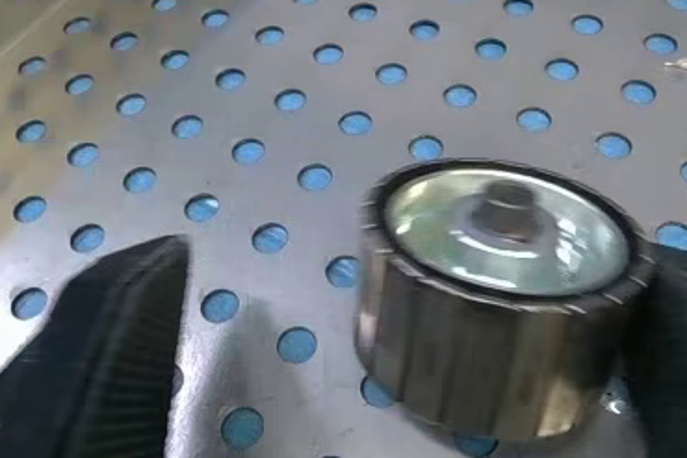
Would the metal roller go between two walls 0.7 inches apart?
=> no
